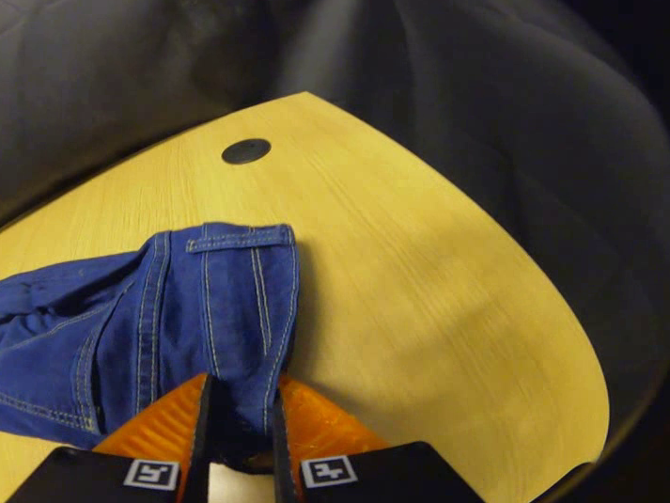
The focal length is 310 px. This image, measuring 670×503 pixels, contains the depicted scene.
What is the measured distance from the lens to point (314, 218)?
0.235 meters

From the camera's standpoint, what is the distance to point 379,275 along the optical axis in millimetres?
194

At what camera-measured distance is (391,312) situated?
6.99 inches

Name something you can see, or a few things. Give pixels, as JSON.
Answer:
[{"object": "jeans", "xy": [129, 323]}]

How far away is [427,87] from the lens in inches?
20.50

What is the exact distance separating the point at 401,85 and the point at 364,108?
108 mm

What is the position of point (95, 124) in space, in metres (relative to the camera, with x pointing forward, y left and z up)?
(0.293, 0.326, 0.219)

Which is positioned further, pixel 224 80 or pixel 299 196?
pixel 224 80

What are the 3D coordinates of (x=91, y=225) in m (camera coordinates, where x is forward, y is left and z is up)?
(0.258, 0.272, 0.037)

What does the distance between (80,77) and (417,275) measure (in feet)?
1.565

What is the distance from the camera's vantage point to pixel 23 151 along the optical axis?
235 millimetres

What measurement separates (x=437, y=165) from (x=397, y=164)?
0.431 meters

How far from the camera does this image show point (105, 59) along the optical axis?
9.24 inches

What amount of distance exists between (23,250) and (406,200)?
47.2 cm

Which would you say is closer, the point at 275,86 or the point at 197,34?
the point at 197,34

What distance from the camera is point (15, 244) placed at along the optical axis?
0.817ft

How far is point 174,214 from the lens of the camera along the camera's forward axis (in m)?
0.254

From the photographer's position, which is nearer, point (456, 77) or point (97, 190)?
point (97, 190)
